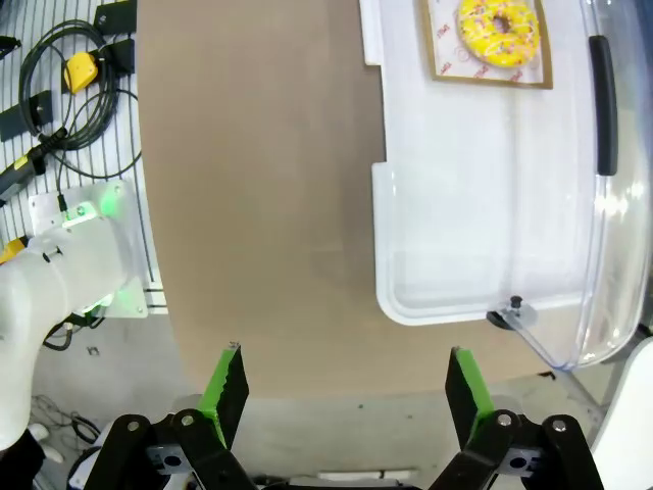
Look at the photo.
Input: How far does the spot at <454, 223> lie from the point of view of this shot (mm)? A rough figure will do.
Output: Around 392 millimeters
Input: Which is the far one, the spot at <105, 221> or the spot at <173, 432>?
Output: The spot at <105, 221>
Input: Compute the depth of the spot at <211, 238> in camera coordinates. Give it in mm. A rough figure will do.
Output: Around 410 millimeters
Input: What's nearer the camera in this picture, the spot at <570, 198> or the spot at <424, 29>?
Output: The spot at <424, 29>
